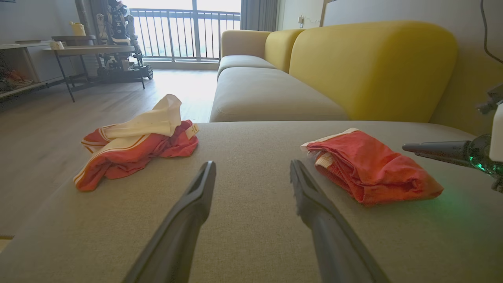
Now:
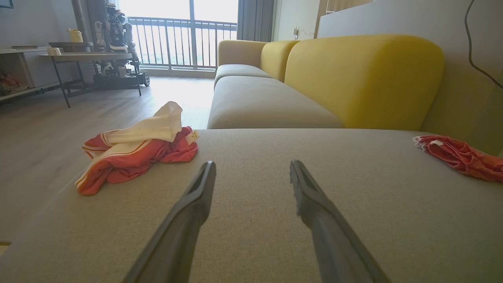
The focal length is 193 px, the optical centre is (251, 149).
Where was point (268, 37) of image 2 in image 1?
[273, 26]
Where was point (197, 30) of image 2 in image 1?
[200, 20]
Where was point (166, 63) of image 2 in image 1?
[169, 55]
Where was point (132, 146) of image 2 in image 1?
[130, 140]
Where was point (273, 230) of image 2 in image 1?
[274, 229]
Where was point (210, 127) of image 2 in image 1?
[212, 120]
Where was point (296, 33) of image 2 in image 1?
[301, 21]
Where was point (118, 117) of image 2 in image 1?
[122, 111]
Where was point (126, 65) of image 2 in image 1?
[129, 58]
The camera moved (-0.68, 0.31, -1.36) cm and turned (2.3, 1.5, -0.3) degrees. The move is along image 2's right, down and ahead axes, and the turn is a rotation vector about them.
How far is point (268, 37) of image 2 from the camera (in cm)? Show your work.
Match in image 1: (273, 26)
Lens distortion: small
Corrected for the turn = (273, 26) rotated by (-2.3, -1.5, 0.3) degrees = (268, 37)
Disparity in x = 268 - 268 = 0 px, too small to triangulate
Depth by eye: about 357.1 cm
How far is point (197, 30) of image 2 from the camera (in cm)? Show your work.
Match in image 1: (200, 20)
Lens distortion: small
Corrected for the turn = (200, 20) rotated by (-2.3, -1.5, 0.3) degrees = (197, 30)
Disparity in x = 197 - 197 = 0 px, too small to triangulate
Depth by eye: about 359.9 cm
